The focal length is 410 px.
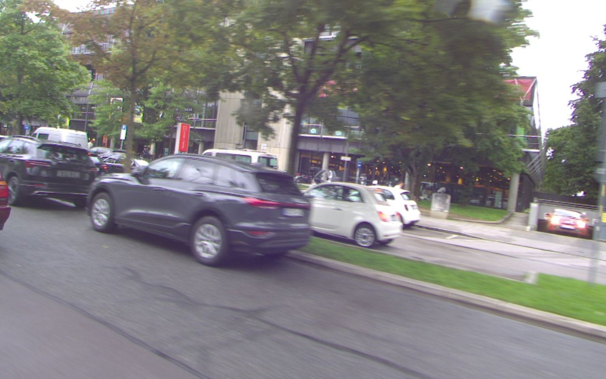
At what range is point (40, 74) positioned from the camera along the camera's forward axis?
16616mm

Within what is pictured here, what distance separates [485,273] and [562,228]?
14062mm

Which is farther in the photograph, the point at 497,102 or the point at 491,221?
the point at 491,221

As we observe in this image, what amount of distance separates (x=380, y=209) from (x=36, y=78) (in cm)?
1448

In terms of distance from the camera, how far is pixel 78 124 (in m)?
56.8

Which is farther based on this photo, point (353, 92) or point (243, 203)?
point (353, 92)

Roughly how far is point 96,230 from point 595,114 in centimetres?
4597

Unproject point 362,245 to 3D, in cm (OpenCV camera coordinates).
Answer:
(145, 131, 1003)

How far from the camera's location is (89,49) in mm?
12198

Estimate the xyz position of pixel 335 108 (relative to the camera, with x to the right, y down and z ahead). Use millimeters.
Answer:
(880, -2116, 11082)

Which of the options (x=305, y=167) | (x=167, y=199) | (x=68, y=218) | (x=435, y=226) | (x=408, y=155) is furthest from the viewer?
(x=305, y=167)

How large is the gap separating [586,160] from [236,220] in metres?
43.9

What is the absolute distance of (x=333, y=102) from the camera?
11.0 m

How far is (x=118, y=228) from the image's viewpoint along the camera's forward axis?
849 centimetres

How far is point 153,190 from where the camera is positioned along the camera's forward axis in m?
7.25

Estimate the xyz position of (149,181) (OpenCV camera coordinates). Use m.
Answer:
(-2.74, -0.13, 7.42)

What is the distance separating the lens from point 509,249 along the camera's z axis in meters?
13.8

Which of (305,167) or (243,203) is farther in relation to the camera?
(305,167)

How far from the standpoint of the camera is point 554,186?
7291 centimetres

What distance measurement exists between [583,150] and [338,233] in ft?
127

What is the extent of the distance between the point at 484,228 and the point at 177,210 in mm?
15224

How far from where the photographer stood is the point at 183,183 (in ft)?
23.0

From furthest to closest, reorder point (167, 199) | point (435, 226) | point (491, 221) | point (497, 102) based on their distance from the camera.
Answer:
1. point (491, 221)
2. point (435, 226)
3. point (497, 102)
4. point (167, 199)
